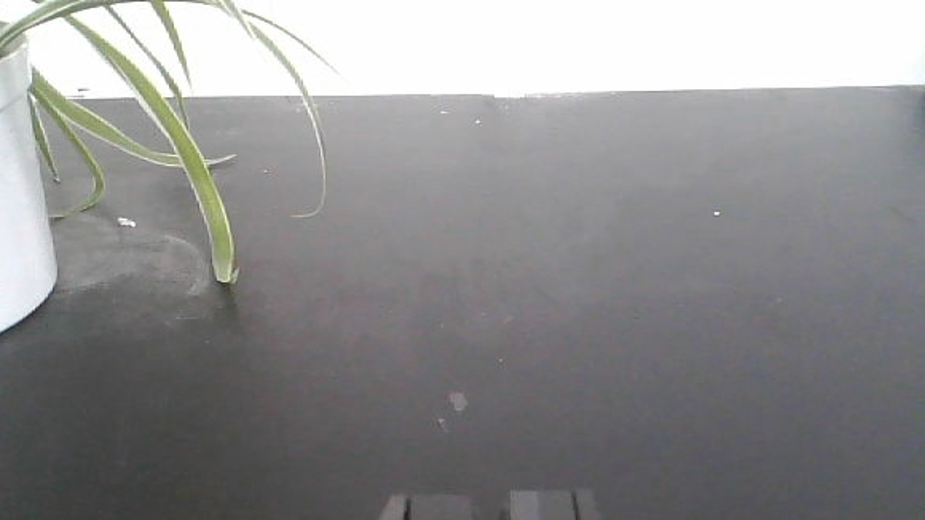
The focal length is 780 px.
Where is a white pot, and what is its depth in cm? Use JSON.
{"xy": [26, 267], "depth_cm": 43.2}
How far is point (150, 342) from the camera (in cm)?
42.0
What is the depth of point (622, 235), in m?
0.534
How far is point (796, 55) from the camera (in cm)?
82.3
